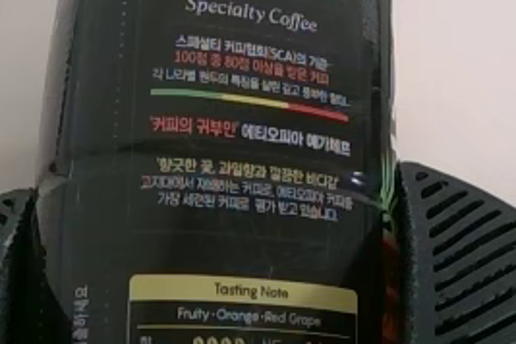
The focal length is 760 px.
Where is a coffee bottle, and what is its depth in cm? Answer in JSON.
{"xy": [205, 207], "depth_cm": 9.9}
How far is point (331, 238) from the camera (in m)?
0.10
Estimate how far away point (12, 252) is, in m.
0.11
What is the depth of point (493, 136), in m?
0.24
